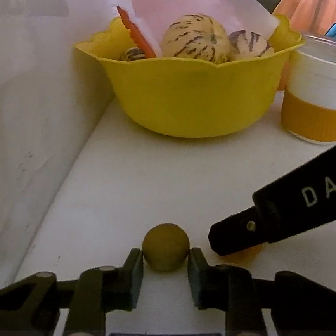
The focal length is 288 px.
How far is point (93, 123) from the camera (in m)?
0.294
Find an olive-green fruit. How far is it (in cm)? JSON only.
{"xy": [165, 246], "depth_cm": 15.4}
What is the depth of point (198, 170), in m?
0.241
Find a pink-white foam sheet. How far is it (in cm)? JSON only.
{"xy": [202, 1], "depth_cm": 23.5}
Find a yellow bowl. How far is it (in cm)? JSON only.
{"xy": [190, 96], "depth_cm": 21.3}
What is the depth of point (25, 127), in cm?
16.8
